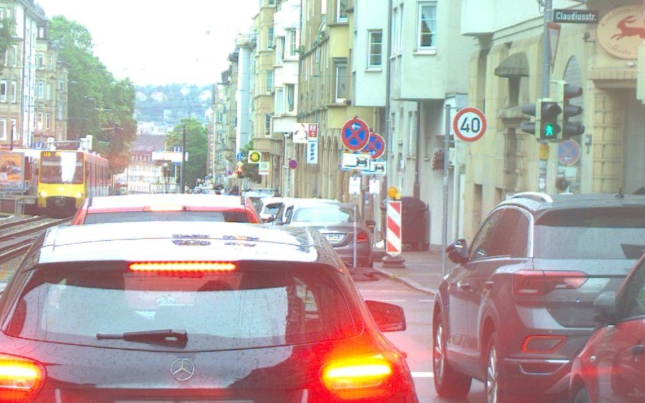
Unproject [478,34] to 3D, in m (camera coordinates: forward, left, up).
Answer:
(56.94, -3.91, 4.17)

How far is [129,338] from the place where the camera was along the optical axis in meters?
7.58

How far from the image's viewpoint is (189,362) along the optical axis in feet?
24.7

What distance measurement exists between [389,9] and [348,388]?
65.8 metres

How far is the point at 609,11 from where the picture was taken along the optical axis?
3252cm

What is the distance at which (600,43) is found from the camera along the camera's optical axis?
37302 millimetres

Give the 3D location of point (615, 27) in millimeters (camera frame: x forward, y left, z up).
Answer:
(36016, -4655, 2735)

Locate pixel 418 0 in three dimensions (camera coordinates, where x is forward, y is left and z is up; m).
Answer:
(60.24, -2.58, 5.33)

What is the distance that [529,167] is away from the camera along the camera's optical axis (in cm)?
4430

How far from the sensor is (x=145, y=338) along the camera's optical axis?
758cm

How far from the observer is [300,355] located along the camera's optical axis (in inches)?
298

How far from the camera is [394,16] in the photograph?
72807 millimetres

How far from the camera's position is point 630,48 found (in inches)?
1384
